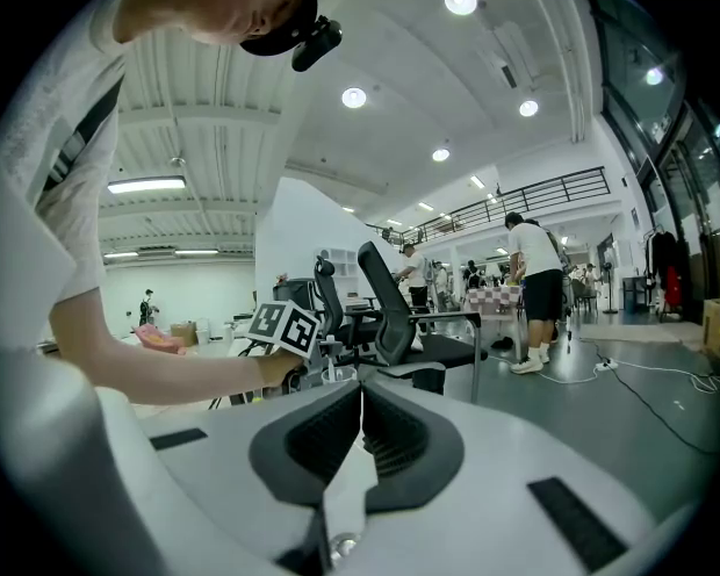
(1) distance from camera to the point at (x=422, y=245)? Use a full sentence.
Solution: The z-distance from the camera to the point at (x=422, y=245) is 6640mm.
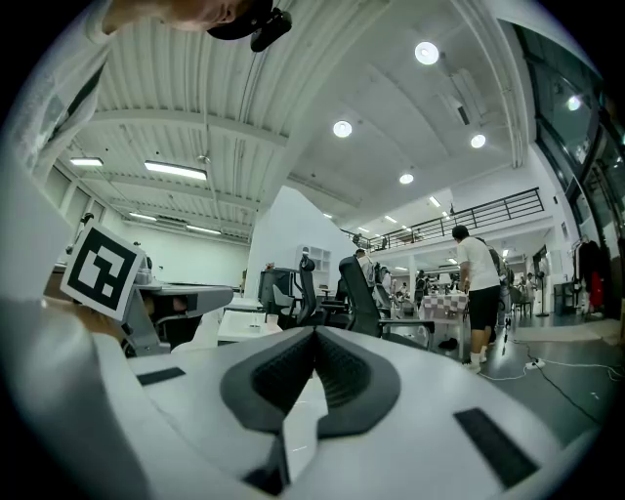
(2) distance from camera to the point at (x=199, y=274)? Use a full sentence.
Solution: The z-distance from the camera to the point at (x=199, y=274) is 4139mm.
